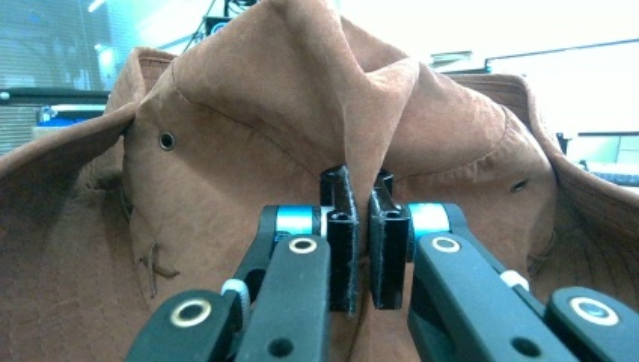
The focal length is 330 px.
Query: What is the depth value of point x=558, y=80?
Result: Roughly 54.7 inches from the viewpoint.
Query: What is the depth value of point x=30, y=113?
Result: Roughly 66.7 inches from the viewpoint.
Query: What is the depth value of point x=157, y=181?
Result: Roughly 6.5 inches from the viewpoint.
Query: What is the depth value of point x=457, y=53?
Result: Roughly 110.5 inches from the viewpoint.
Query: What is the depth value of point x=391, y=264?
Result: Roughly 3.4 inches from the viewpoint.
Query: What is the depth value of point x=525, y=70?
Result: Roughly 57.7 inches from the viewpoint.
